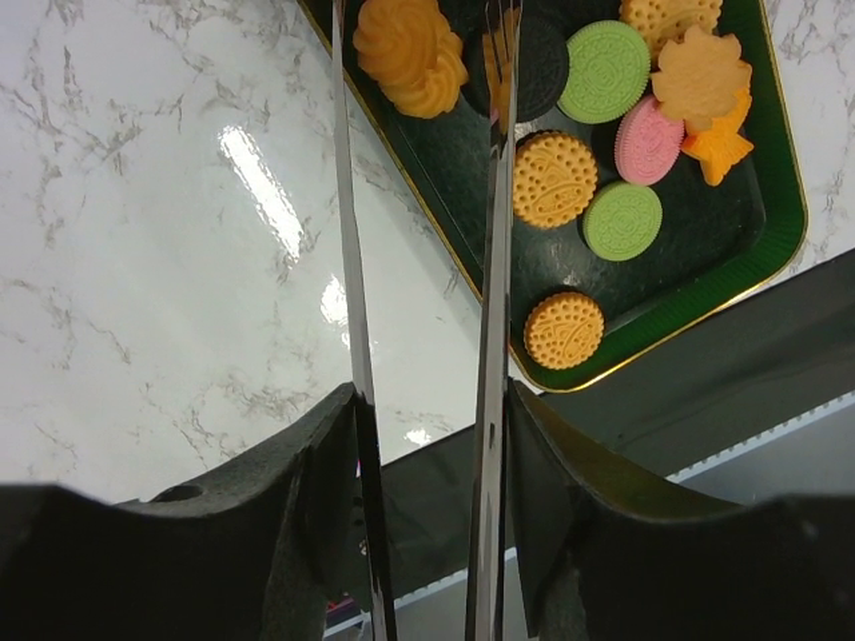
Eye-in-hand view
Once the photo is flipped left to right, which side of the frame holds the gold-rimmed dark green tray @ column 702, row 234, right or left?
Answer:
left
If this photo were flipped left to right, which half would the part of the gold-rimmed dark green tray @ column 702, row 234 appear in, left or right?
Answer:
left
